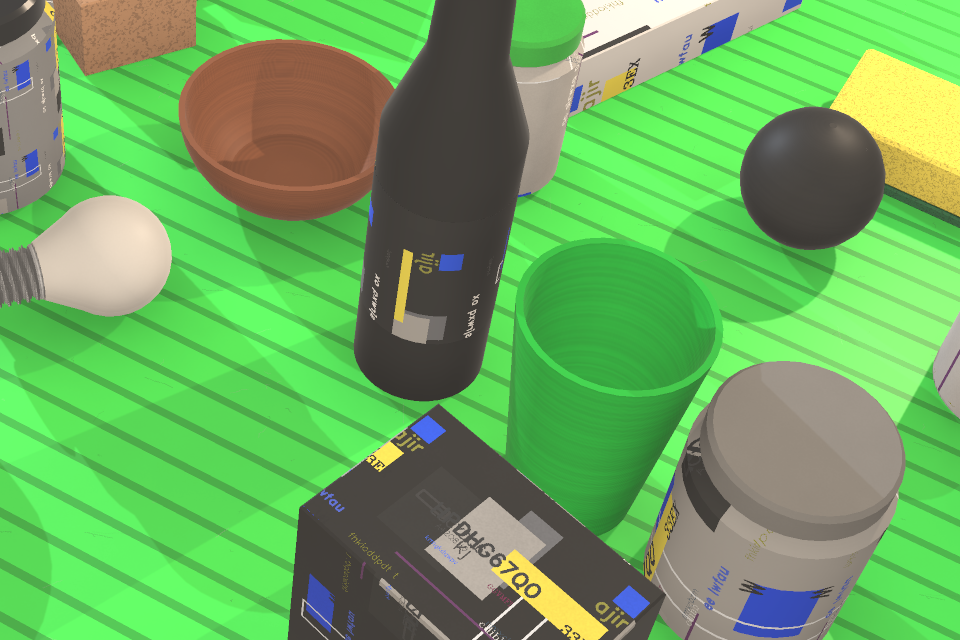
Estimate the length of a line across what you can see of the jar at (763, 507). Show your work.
Real size ≈ 8.0 cm
Edge pixels: (674, 473), (874, 549)
Apparent size = √((874 − 674)² + (549 − 473)²) = 214 px
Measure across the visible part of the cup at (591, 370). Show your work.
Real size ≈ 7.5 cm
Edge pixels: (514, 326), (678, 421)
Apparent size = √((678 − 514)² + (421 − 326)²) = 190 px
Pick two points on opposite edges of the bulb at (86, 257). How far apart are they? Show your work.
Real size ≈ 4.9 cm
Edge pixels: (86, 200), (86, 311)
Apparent size = 311 − 200 = 111 px
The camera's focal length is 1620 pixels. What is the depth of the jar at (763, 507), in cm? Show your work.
Depth = focal length × real size / apparent size = 1620 × 8.0 / 214 = 60.6 cm
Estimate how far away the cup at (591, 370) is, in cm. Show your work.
Depth = focal length × real size / apparent size = 1620 × 7.5 / 190 = 63.9 cm
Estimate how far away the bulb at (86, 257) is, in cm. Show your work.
Depth = focal length × real size / apparent size = 1620 × 4.9 / 111 = 71.5 cm
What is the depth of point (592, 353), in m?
0.69
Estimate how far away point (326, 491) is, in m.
0.49
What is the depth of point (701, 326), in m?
0.64
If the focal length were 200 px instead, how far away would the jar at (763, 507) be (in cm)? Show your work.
Depth = focal length × real size / apparent size = 200 × 8.0 / 214 = 7.5 cm
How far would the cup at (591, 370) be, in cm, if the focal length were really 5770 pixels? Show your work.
Depth = focal length × real size / apparent size = 5770 × 7.5 / 190 = 227.8 cm
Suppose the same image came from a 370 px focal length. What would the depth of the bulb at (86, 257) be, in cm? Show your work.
Depth = focal length × real size / apparent size = 370 × 4.9 / 111 = 16.3 cm
